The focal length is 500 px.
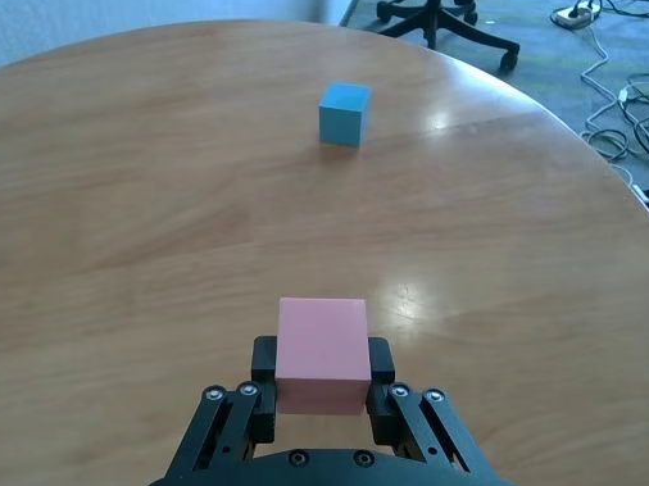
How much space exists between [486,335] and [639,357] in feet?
0.230

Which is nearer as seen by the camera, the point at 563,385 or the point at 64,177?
the point at 563,385

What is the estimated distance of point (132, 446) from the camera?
8.71 inches

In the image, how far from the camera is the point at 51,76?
0.430m

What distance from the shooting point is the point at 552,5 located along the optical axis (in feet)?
7.344

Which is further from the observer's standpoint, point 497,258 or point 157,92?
point 157,92

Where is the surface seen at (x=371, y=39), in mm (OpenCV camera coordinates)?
(43, -188, 461)

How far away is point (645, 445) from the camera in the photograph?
0.735 feet

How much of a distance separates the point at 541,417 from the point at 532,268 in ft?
0.283

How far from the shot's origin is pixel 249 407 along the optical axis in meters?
0.138

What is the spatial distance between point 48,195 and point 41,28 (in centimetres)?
32.6

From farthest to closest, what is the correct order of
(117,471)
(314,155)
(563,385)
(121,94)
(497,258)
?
(121,94) → (314,155) → (497,258) → (563,385) → (117,471)

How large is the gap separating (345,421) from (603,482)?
10.6cm

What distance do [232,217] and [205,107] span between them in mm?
128

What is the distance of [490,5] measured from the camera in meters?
2.244

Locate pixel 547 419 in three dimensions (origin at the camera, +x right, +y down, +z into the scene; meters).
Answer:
(0.098, 0.078, 0.231)

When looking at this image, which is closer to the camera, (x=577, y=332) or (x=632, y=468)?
(x=632, y=468)

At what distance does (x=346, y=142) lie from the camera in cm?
35.8

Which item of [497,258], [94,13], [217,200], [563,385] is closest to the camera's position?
[563,385]

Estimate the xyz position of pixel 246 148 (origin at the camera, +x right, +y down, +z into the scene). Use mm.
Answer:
(-56, -69, 359)

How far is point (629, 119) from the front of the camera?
1.681 meters

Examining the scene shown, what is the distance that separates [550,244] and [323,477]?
0.238 metres

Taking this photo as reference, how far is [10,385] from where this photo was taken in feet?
0.786
